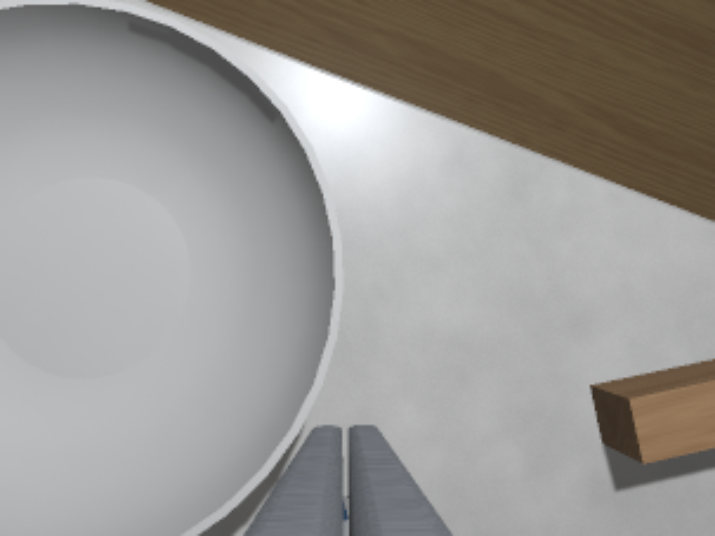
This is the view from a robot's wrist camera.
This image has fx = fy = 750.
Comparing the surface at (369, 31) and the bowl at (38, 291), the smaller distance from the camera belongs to the bowl at (38, 291).
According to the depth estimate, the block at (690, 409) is 12 inches from the camera.
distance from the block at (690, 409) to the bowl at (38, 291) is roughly 10 inches
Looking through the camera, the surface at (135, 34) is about 11 inches away.
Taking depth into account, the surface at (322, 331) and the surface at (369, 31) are 31 inches apart.
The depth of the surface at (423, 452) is 13 inches.
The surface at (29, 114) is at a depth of 11 inches.
